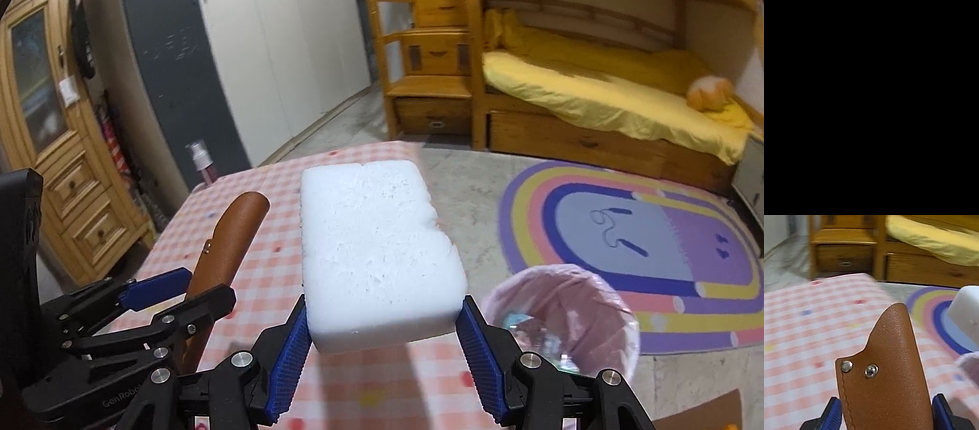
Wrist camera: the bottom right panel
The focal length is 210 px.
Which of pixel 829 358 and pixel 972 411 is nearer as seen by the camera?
pixel 972 411

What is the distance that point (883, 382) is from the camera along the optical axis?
0.115 m

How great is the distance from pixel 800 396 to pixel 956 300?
0.192 metres

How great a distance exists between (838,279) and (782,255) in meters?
1.753

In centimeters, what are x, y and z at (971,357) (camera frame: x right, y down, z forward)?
(25.5, 8.3, 49.5)

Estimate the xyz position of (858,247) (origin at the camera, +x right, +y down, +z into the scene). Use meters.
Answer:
(-0.089, -0.506, 1.370)

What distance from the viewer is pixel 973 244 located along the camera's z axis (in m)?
1.249

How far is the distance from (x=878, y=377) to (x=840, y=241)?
1314mm

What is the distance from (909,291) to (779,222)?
5.377 ft

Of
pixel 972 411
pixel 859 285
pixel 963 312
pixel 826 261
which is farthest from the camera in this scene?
pixel 826 261

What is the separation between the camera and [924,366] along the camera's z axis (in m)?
0.270

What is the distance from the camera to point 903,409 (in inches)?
4.06

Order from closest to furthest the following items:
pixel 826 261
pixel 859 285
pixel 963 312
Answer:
pixel 963 312, pixel 859 285, pixel 826 261

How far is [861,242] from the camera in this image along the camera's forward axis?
1.287m

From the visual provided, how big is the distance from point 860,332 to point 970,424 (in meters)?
0.251

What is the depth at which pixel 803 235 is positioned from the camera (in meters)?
2.525

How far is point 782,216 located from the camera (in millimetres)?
1995

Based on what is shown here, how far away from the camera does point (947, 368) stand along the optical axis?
273 millimetres

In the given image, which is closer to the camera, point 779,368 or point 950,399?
point 950,399

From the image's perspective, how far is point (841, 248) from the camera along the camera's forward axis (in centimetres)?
138.2

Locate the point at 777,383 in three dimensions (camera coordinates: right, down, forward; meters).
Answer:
(-0.118, 0.072, 0.239)

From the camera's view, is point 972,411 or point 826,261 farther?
point 826,261

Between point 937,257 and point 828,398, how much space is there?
1265 mm
